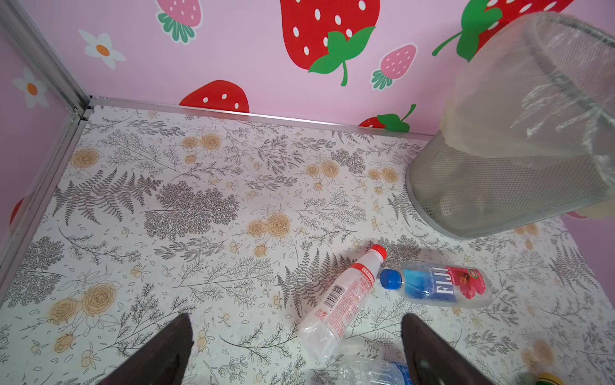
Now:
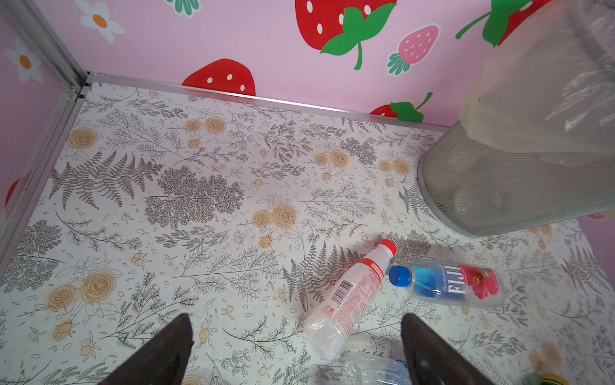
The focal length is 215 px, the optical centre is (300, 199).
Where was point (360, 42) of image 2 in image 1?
[345, 62]
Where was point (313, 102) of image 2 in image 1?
[304, 116]
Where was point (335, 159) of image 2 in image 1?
[326, 170]
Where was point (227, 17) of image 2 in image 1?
[220, 43]
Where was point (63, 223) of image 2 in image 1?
[66, 239]
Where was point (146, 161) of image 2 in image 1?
[145, 177]
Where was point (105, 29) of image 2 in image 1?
[107, 57]
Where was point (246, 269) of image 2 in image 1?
[242, 277]
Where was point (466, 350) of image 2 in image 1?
[459, 350]
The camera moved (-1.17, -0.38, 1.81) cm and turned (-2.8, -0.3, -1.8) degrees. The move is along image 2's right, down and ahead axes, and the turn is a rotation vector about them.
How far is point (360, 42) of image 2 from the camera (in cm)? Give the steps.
Same point in image 1: (345, 62)
Lens distortion: small, but non-square pixels can throw off triangulation
Depth ≈ 40.2 cm
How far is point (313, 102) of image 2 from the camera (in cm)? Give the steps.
Same point in image 1: (304, 116)
Lens distortion: small
Without the rotation = (304, 116) rotated by (2.8, 0.3, 1.8) degrees = (308, 104)
Parallax in x = 308 - 313 = -5 px, too small to triangulate
Depth ≈ 50.9 cm
